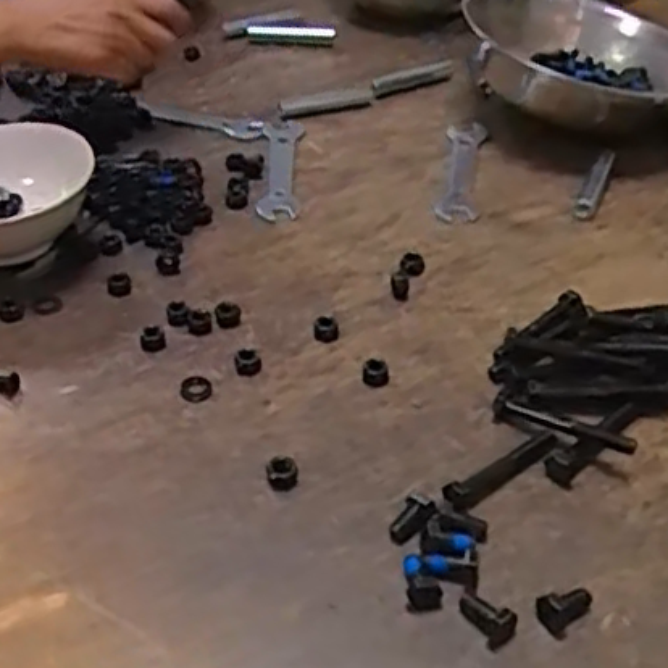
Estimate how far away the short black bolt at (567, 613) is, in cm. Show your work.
Edge pixels: (585, 588), (546, 630)
Real size parallel to the image plane ≈ 2.7 cm
Size in pixels = sqrt((585 - 546)^2 + (630 - 588)^2) = 57 px
Focal length ≈ 950 px
Depth = focal length * real size / size in pixels = 950 * 2.7 / 57 = 45.0 cm
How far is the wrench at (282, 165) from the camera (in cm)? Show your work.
Edge pixels: (282, 121), (274, 222)
Real size parallel to the image plane ≈ 8.2 cm
Size in pixels = sqrt((282 - 274)^2 + (222 - 121)^2) = 101 px
Depth = focal length * real size / size in pixels = 950 * 8.2 / 101 = 77.1 cm
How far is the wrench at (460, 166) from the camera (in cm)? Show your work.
Edge pixels: (467, 123), (453, 222)
Real size parallel to the image plane ≈ 8.0 cm
Size in pixels = sqrt((467 - 453)^2 + (222 - 123)^2) = 100 px
Depth = focal length * real size / size in pixels = 950 * 8.0 / 100 = 76.0 cm
